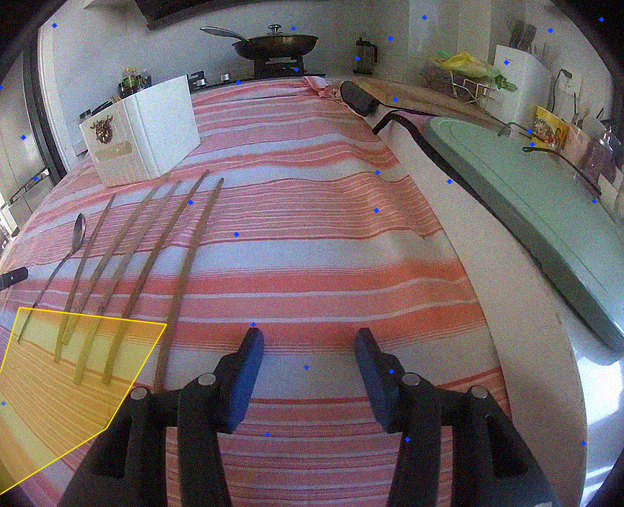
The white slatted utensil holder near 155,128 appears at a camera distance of 21.4 centimetres.
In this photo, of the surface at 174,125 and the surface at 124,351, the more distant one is the surface at 174,125.
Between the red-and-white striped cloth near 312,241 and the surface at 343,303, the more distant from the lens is the red-and-white striped cloth near 312,241.
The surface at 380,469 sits 7.6 centimetres from the camera.
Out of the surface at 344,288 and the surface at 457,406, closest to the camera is the surface at 457,406.
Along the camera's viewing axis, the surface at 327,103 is 44.4 centimetres out.
